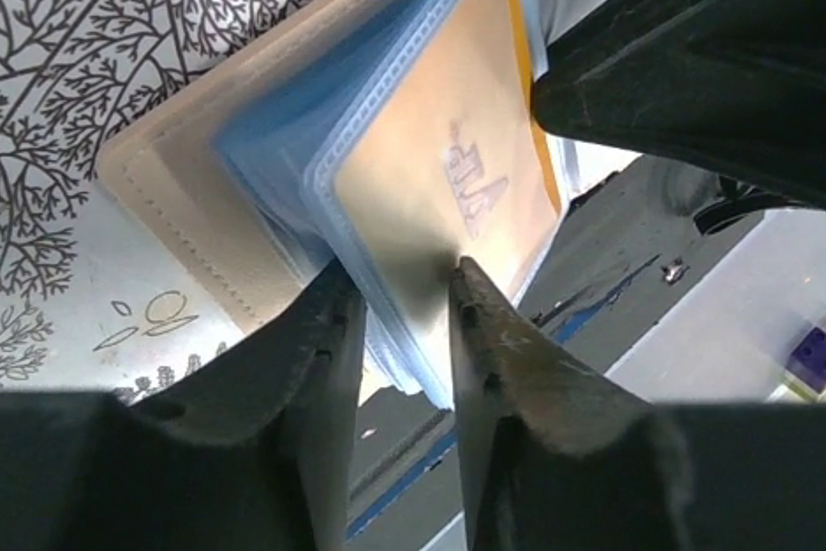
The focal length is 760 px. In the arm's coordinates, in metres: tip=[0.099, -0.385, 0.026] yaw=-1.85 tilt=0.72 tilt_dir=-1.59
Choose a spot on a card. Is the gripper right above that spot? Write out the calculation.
Card: at (439, 148)
Where the gripper would land: (402, 268)
Error right in the image ≈ 0.007 m
Error up in the image ≈ 0.028 m
Image right, in the arm's axes = (cos(yaw), sin(yaw)) = (cos(-1.85), sin(-1.85)) = (-0.276, -0.961)
Image up, in the arm's axes = (-sin(yaw), cos(yaw)) = (0.961, -0.276)
Move = error right × image right + error up × image up = 0.007 × (-0.276, -0.961) + 0.028 × (0.961, -0.276) = (0.025, -0.014) m
Target = tip + move = (0.099, -0.385) + (0.025, -0.014) = (0.124, -0.399) m
Distance to move = √(0.025² + (-0.014)²) = 0.029 m
Lined up (within 0.02 m)? 0.029 ≥ 0.02, so no
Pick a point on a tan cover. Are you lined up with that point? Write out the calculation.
Tan cover: at (192, 192)
Where the gripper would land: (402, 268)
Error right in the image ≈ -0.032 m
Error up in the image ≈ 0.028 m
Image right, in the arm's axes = (cos(yaw), sin(yaw)) = (cos(-1.85), sin(-1.85)) = (-0.276, -0.961)
Image up, in the arm's axes = (-sin(yaw), cos(yaw)) = (0.961, -0.276)
Move = error right × image right + error up × image up = -0.032 × (-0.276, -0.961) + 0.028 × (0.961, -0.276) = (0.036, 0.023) m
Target = tip + move = (0.099, -0.385) + (0.036, 0.023) = (0.135, -0.362) m
Distance to move = √(0.036² + 0.023²) = 0.043 m
Lined up (within 0.02 m)? 0.043 ≥ 0.02, so no
